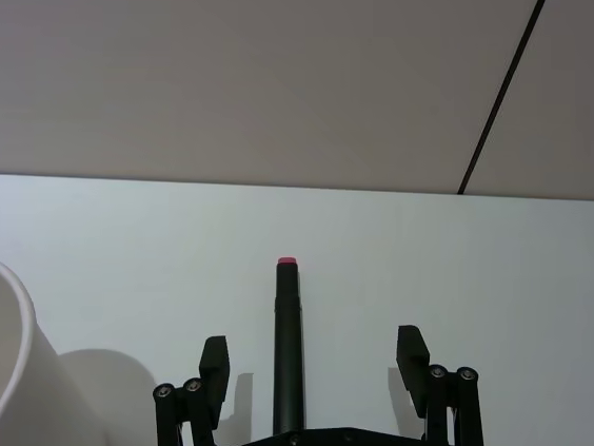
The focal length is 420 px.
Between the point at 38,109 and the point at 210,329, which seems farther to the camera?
the point at 38,109

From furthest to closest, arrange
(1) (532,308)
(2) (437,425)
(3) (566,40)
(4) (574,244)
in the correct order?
1. (4) (574,244)
2. (1) (532,308)
3. (3) (566,40)
4. (2) (437,425)

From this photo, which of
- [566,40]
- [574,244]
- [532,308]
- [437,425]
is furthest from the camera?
[574,244]

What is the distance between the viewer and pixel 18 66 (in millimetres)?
258

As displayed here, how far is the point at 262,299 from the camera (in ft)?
0.853

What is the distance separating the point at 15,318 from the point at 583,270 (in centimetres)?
32.7

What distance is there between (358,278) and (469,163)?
0.396ft

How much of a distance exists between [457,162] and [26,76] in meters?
0.295

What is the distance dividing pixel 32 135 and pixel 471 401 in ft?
1.050

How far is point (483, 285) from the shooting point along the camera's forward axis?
0.271m

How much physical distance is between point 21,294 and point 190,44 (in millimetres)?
172

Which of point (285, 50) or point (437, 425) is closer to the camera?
point (437, 425)

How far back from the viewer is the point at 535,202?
1.047ft

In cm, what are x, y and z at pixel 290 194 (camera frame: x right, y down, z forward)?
(-0.5, -2.2, 32.0)

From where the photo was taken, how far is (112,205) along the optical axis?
12.12 inches

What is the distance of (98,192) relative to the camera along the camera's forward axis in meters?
0.316

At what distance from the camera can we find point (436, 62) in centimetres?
24.4

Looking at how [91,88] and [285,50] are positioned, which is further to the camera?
[91,88]

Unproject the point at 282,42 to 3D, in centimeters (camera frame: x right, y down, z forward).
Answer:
(-0.8, -10.4, 23.9)

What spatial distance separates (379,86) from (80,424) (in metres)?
0.234

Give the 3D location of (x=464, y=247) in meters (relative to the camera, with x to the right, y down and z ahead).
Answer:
(0.119, 0.017, 0.291)

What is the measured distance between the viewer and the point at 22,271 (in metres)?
0.270

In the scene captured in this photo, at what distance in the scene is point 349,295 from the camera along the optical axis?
264mm
